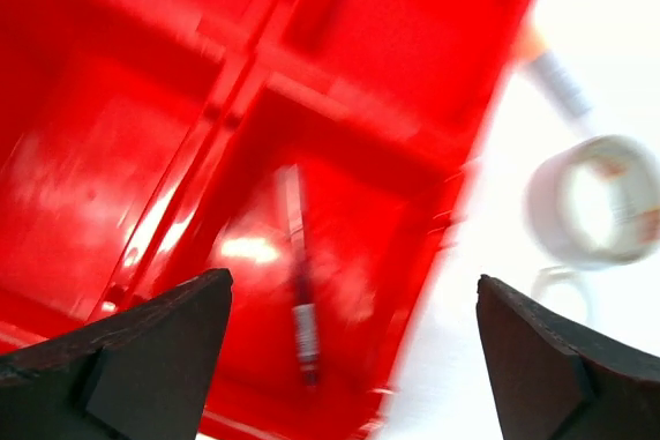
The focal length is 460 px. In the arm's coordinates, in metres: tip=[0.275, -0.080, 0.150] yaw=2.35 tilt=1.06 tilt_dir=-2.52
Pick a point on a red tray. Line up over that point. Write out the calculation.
Red tray: pixel (167, 77)
Spot straight below the gripper: (304, 292)
Gap right in the picture ≈ -0.082 m
Gap up in the picture ≈ 0.118 m
Picture right, in the arm's axes = (cos(yaw), sin(yaw)) = (cos(2.35), sin(2.35)) = (-0.703, 0.711)
Picture up, in the arm's axes = (-sin(yaw), cos(yaw)) = (-0.711, -0.703)
Move = gap right * picture right + gap up * picture up = -0.082 * (-0.703, 0.711) + 0.118 * (-0.711, -0.703) = (-0.026, -0.141) m
Target = tip + move = (0.275, -0.080) + (-0.026, -0.141) = (0.249, -0.221) m
Distance to move = sqrt((-0.026)^2 + (-0.141)^2) = 0.143 m
Lined up before the move (within 0.02 m)? 0.143 >= 0.02, so no
